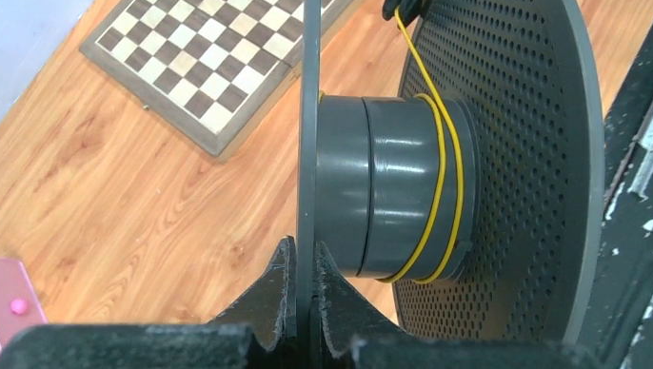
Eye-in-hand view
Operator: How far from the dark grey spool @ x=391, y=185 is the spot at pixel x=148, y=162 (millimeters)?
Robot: approx. 450 millimetres
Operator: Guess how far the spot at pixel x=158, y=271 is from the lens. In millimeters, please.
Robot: approx. 469 millimetres
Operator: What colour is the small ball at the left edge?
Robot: Pink
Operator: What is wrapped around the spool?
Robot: A yellow cable
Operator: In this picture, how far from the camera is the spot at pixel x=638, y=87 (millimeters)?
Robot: approx. 460 millimetres
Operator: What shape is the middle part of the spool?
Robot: It is a cylinder.
